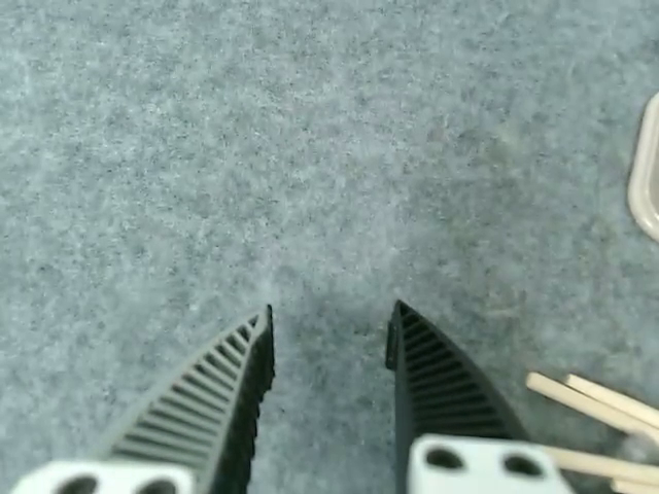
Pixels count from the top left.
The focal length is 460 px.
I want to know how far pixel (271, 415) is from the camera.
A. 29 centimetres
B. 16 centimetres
B
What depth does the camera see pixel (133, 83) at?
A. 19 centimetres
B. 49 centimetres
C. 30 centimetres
A
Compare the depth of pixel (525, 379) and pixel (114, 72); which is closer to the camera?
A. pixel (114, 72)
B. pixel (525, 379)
B
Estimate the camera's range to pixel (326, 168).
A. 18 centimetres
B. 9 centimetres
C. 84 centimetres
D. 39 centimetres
A
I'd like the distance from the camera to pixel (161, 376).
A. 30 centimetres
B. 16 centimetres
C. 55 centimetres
B
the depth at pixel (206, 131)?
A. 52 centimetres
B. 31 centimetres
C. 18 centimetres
C
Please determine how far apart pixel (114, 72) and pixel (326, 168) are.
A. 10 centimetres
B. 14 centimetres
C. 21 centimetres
A
